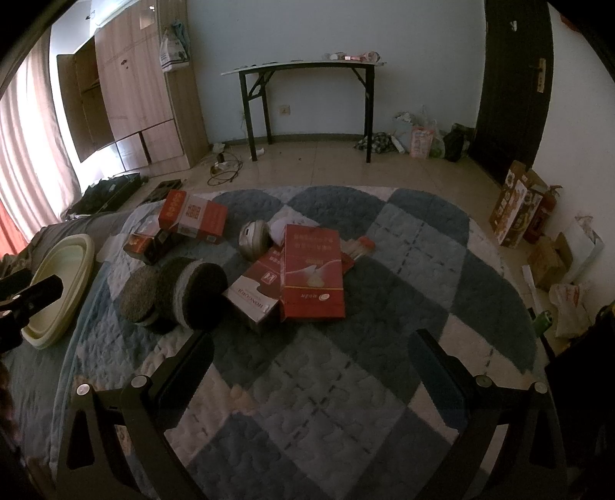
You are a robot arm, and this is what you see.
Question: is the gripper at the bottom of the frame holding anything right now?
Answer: No, its jaws are open with nothing between them.

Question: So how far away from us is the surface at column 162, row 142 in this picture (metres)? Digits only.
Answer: 1.57

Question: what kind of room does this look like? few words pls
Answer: a bedroom or living space in a home

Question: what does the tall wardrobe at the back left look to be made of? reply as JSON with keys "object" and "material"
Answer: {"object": "wardrobe", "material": "wood or wood-effect board"}

